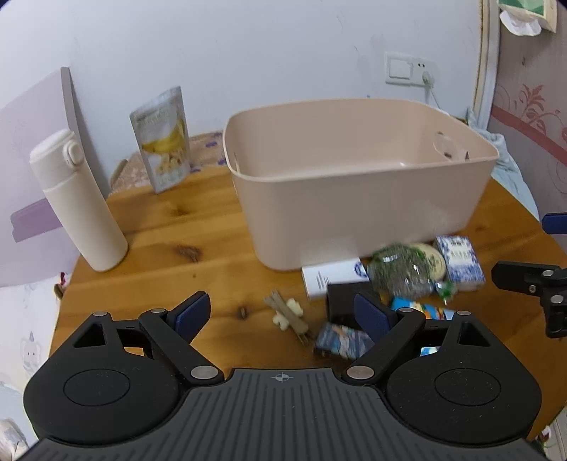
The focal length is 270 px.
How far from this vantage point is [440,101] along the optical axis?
0.650m

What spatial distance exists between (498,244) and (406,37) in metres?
0.593

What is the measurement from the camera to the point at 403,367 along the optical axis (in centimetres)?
5.8

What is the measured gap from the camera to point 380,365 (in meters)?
0.063

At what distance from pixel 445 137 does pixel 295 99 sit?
1.302ft

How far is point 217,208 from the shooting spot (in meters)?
0.368

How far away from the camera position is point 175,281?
0.275 meters

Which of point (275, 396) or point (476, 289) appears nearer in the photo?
point (275, 396)

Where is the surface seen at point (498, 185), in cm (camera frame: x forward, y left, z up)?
(37.0, -40.7, 8.7)

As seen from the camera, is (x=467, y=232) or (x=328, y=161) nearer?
(x=467, y=232)

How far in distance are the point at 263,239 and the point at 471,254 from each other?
0.227 meters

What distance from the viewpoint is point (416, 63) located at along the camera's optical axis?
0.561 metres

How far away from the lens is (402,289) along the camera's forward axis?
216 mm

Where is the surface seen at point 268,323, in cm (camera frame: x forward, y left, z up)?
(23.2, 1.3, -8.4)

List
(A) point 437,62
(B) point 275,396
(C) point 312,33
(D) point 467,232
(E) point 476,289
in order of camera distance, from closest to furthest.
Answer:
(B) point 275,396 → (E) point 476,289 → (D) point 467,232 → (C) point 312,33 → (A) point 437,62

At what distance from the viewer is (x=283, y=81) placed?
55.8 centimetres

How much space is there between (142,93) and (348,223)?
56.7cm

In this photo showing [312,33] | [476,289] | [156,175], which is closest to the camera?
[476,289]

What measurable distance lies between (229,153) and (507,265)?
9.87 inches

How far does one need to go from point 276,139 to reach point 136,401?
1.181 ft

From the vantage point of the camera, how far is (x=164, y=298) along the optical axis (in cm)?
25.8

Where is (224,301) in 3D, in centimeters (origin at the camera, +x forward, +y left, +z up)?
(25.2, 5.8, -6.9)

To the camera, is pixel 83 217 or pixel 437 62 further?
pixel 437 62
